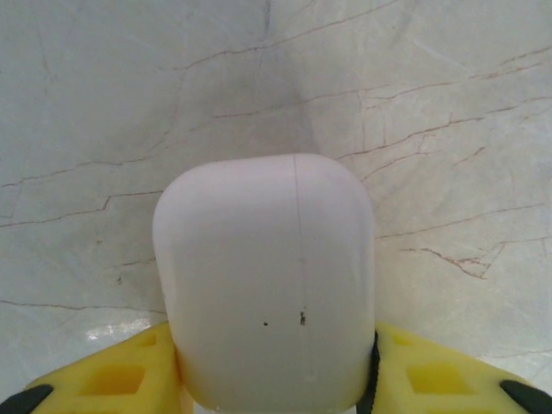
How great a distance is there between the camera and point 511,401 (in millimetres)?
58

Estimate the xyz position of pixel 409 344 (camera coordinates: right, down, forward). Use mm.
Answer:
(29, 29, 78)

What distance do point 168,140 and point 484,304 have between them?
0.087 meters

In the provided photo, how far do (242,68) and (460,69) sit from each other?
0.150ft

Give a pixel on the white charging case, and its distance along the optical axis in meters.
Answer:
(268, 282), 0.070 meters

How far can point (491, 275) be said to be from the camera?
89mm

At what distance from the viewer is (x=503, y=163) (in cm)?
8.2

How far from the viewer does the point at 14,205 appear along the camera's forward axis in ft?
0.280

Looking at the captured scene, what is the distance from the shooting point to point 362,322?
0.240ft

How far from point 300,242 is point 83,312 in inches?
2.52

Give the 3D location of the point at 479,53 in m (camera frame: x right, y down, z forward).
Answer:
(0.042, -0.032, 0.075)

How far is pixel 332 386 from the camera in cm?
7.5

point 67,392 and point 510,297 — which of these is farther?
point 510,297

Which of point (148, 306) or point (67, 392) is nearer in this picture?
point (67, 392)

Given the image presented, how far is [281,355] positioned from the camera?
73mm

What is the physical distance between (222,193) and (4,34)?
59 millimetres

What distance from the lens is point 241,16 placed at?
0.242 ft
